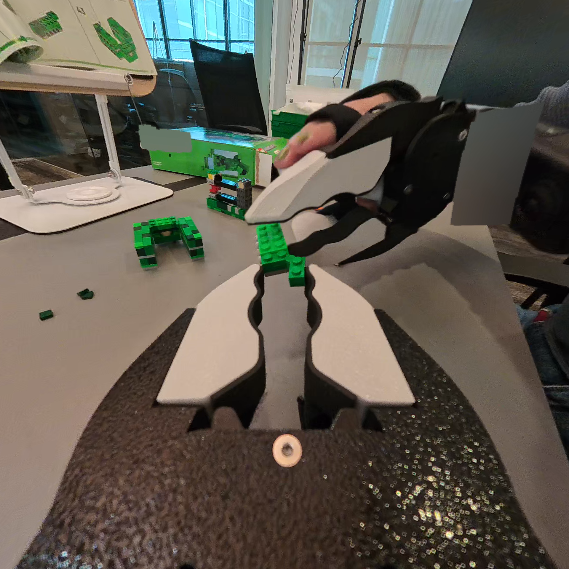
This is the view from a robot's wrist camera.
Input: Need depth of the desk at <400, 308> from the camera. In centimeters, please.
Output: 26.0 cm
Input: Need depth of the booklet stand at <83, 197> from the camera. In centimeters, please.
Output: 38.2 cm
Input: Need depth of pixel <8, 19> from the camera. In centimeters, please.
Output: 22.4 cm
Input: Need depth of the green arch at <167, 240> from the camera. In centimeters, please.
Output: 31.2 cm
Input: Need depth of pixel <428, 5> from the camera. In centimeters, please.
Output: 285.1 cm
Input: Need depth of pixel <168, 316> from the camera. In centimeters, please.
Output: 22.1 cm
